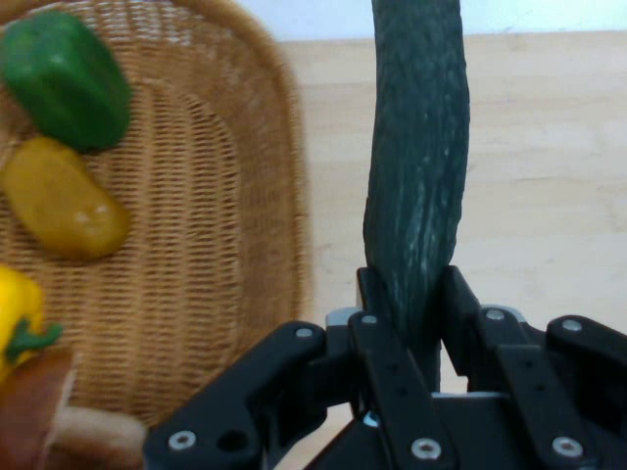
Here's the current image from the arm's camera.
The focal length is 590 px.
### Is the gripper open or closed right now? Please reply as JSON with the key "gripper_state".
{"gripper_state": "closed"}

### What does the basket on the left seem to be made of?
It seems to be made of woven wicker or a similar material.

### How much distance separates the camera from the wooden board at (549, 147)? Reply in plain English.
The distance between the lens and the wooden board at (549, 147) is 461 mm.

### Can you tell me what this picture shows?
A black robotic gripper holds a long dark green vegetable resembling a cucumber over a light wooden surface, next to a basket of colorful produce.

